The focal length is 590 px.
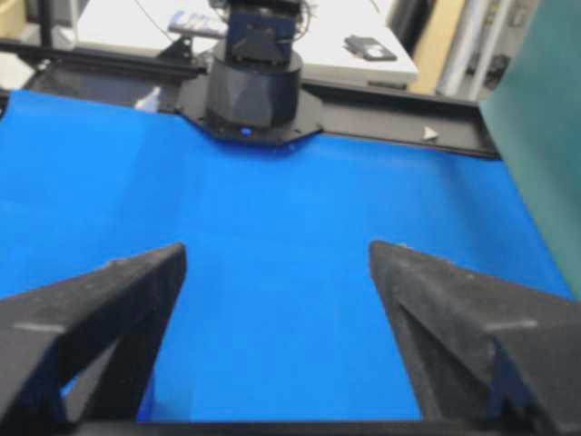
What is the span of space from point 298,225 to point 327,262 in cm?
5.9

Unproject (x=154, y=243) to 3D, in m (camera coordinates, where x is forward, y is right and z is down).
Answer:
(0.576, -0.129, 0.018)

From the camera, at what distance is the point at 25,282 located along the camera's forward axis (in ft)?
1.658

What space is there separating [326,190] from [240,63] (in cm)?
19.3

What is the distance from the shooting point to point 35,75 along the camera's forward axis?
798 mm

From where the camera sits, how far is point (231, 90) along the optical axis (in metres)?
0.732

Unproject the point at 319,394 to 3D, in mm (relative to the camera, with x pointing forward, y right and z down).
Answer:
(474, 26, 136)

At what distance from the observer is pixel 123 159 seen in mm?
675

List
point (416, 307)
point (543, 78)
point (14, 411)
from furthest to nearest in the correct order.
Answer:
point (543, 78) → point (416, 307) → point (14, 411)

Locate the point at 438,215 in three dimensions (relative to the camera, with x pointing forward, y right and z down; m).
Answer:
(0.685, 0.175, -0.011)

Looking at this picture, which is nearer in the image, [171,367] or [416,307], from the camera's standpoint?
[416,307]

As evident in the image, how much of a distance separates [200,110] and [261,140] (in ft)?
0.325

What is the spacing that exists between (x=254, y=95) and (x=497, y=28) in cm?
172.9

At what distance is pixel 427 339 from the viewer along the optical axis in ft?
0.419

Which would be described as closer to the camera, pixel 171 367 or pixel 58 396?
pixel 58 396

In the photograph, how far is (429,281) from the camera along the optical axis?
0.370 ft

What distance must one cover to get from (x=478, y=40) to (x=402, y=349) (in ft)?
8.276

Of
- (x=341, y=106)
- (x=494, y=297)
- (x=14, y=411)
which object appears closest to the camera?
(x=14, y=411)

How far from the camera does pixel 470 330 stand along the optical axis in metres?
0.094

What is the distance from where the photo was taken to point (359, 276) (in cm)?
58.9

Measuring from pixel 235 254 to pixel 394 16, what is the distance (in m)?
1.940

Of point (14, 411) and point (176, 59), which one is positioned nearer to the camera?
point (14, 411)

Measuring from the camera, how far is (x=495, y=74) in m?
2.573
